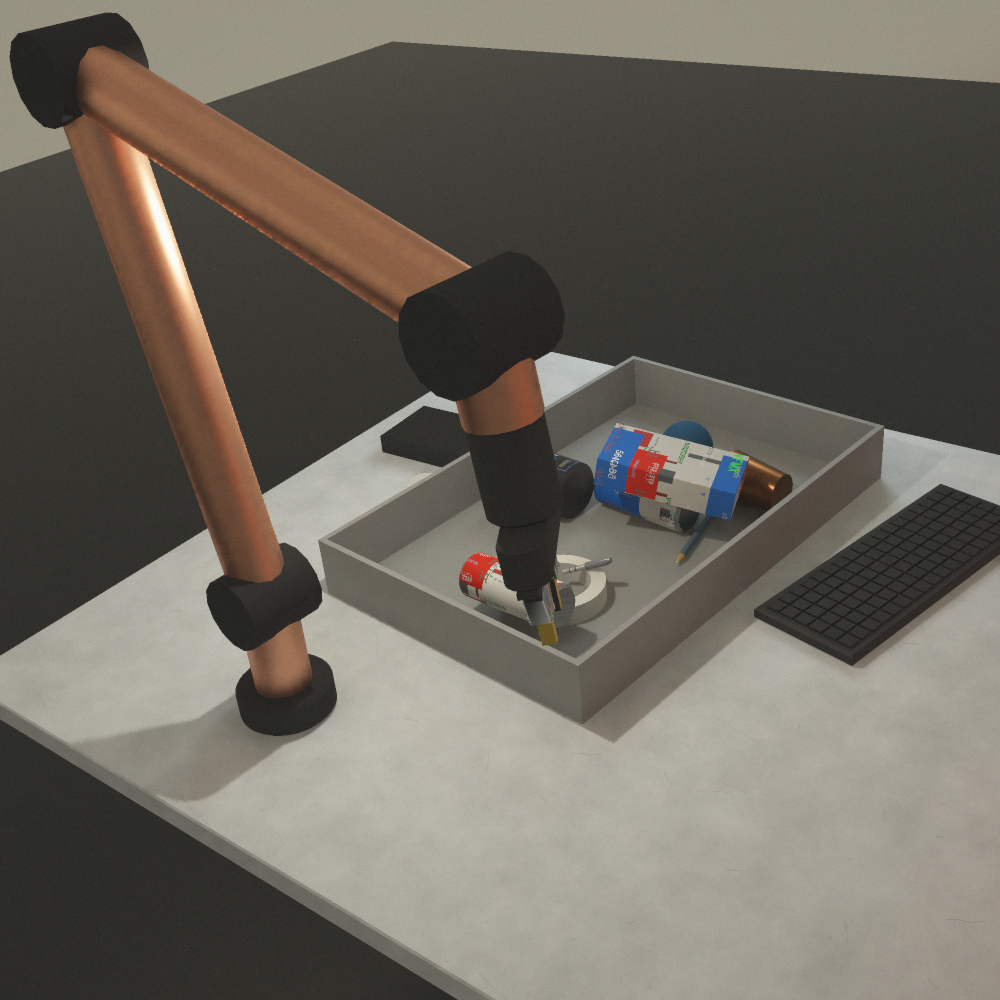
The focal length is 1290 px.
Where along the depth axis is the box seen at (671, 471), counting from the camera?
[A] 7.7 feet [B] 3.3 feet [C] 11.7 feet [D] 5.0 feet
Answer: D
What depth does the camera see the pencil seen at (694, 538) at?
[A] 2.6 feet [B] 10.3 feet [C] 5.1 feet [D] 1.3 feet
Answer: C
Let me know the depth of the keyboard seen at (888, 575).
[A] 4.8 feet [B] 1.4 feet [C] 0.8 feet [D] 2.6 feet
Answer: A
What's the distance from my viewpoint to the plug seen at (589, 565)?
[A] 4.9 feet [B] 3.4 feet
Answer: A
